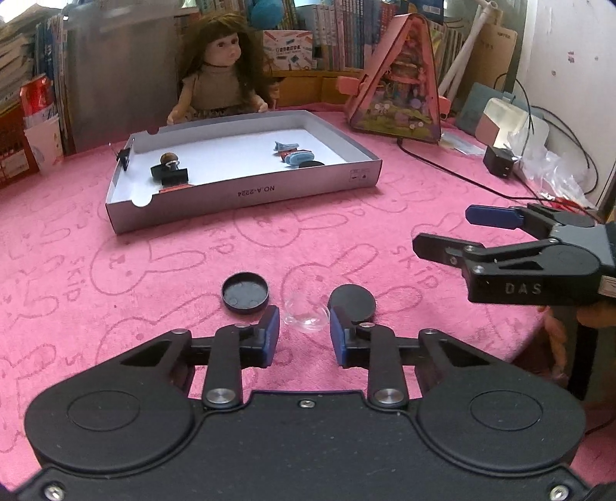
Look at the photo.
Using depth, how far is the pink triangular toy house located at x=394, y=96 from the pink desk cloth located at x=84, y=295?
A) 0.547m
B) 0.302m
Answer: A)
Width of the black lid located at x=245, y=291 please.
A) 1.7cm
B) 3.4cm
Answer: B)
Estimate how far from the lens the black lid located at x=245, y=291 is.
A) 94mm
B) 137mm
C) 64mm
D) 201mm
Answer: D)
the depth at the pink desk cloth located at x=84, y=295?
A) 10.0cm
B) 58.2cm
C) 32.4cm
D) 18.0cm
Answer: D)
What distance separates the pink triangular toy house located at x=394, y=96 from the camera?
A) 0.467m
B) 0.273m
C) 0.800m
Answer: A)
